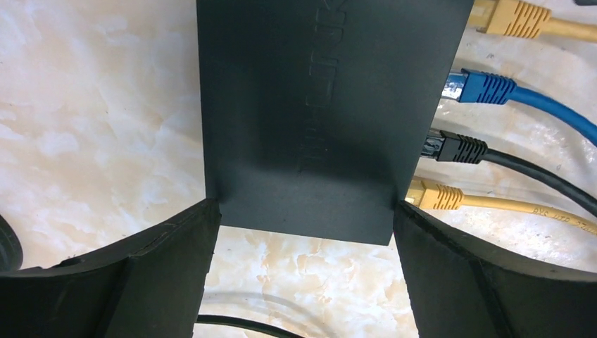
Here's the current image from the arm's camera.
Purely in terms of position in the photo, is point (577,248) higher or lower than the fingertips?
lower
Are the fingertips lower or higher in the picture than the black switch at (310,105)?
lower
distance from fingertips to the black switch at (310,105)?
5.1cm
